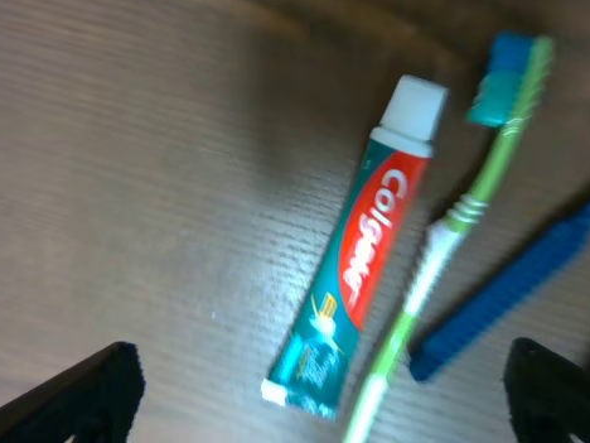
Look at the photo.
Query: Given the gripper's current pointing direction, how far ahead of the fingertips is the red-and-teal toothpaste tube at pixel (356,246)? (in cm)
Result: About 6 cm
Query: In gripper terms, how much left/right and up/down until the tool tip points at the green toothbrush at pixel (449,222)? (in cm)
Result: Right 5 cm and up 0 cm
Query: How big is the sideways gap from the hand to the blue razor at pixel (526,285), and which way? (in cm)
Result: Right 8 cm
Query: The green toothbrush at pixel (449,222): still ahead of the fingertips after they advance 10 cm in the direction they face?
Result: No
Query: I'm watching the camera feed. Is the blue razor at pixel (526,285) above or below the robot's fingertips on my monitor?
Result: Above
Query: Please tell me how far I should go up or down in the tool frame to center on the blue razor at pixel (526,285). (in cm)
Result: Down 2 cm
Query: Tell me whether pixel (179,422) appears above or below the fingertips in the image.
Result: Below
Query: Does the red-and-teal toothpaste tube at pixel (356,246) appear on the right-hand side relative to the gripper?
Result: Yes
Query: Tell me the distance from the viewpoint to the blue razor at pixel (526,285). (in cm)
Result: About 16 cm
